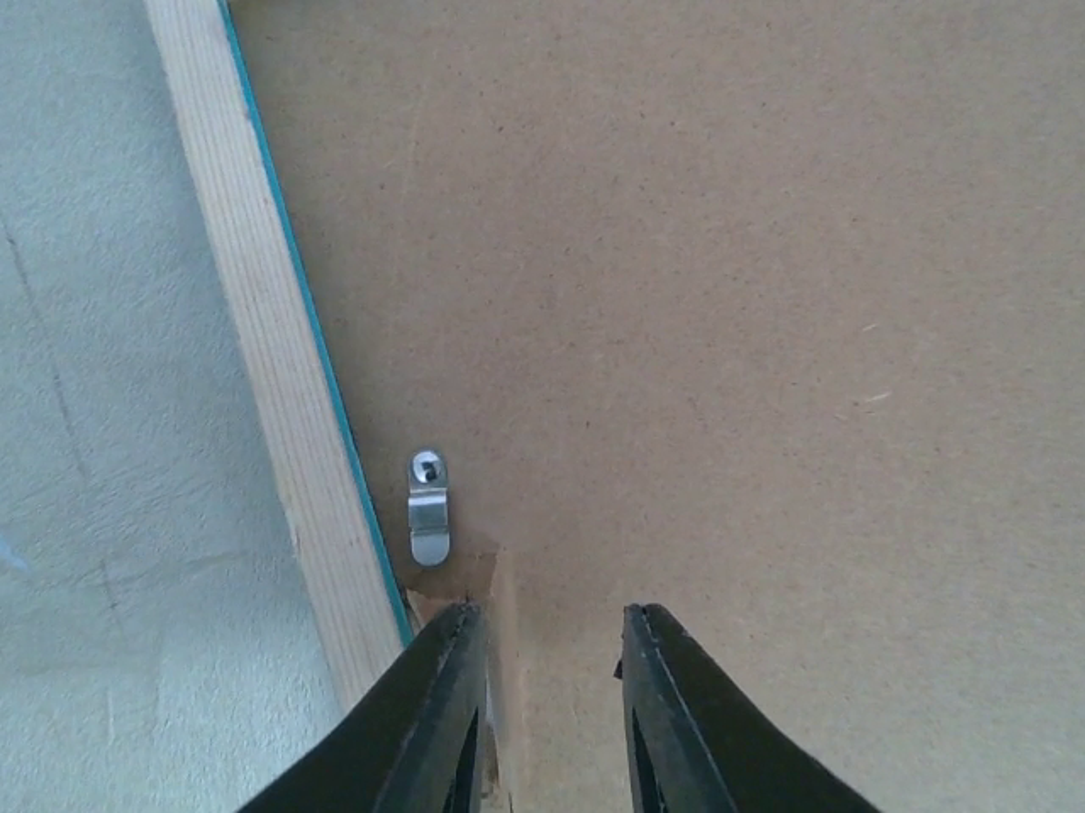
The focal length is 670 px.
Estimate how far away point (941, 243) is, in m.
0.159
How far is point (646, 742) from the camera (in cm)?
8.5
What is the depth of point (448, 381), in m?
0.148
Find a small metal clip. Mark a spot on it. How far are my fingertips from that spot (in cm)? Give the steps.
Where the fingertips would meet: at (553, 642), depth ≈ 9.5 cm
Small metal clip: at (428, 475), depth ≈ 14.3 cm
Forward = object depth − fingertip depth = 14.3 − 9.5 = 4.8 cm
Right of the fingertips ≈ -2.6 cm
Down from the fingertips ≈ -2.0 cm
Distance = √(forward² + right² + down²) = √(4.8² + (-2.6)² + (-2.0)²) = 5.8 cm
